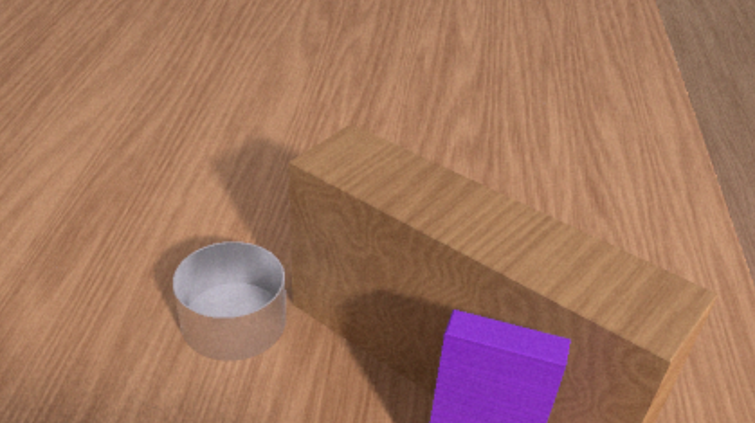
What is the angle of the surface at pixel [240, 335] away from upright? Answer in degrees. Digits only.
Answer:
1
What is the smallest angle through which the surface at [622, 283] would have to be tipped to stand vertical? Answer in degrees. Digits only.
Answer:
90
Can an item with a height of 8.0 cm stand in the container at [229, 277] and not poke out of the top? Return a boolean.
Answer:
False
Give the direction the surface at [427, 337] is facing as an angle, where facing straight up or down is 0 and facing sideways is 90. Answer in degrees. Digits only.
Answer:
90
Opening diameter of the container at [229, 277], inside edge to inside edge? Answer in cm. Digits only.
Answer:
6.8
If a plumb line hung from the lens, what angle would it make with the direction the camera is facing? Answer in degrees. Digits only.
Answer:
52
